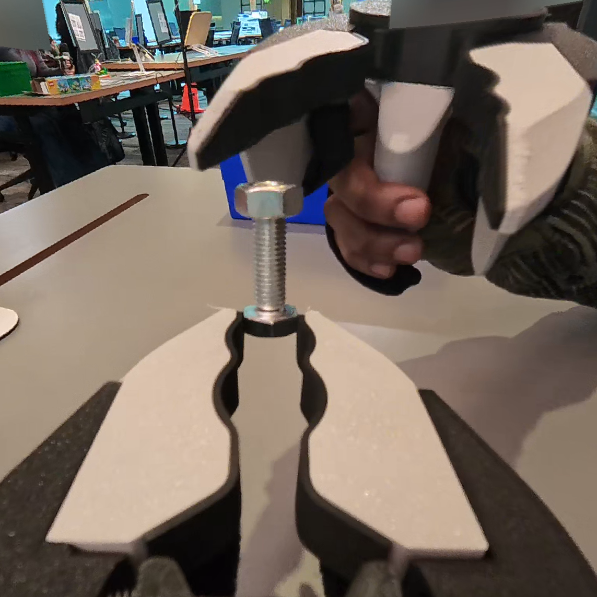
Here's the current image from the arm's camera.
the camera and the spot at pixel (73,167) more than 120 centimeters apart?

Yep.

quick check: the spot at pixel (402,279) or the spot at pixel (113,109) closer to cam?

The spot at pixel (402,279).

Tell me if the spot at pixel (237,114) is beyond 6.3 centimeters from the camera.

Yep.

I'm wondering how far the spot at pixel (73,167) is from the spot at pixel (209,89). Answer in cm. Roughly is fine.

About 184 centimeters.

